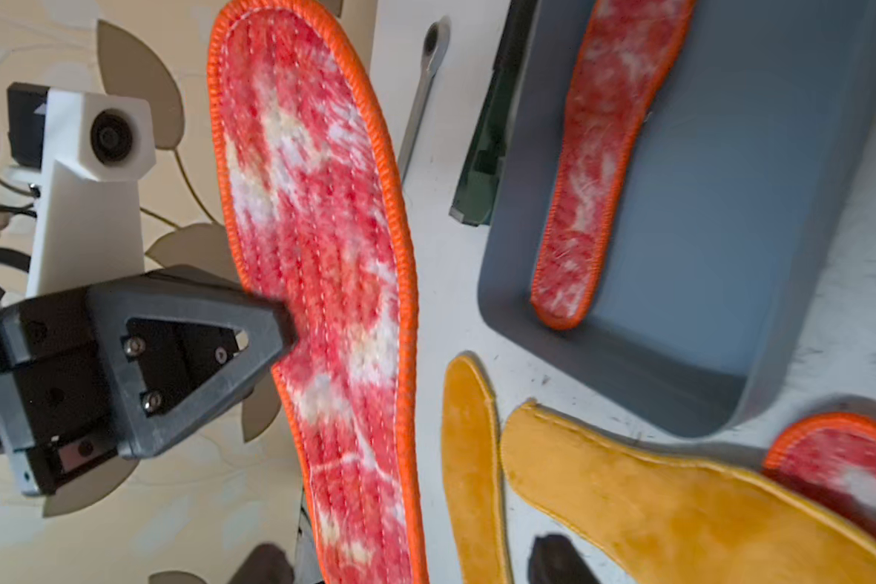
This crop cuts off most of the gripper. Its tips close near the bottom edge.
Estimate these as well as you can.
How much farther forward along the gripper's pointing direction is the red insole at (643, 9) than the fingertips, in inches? 10.3
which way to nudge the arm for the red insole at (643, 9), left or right right
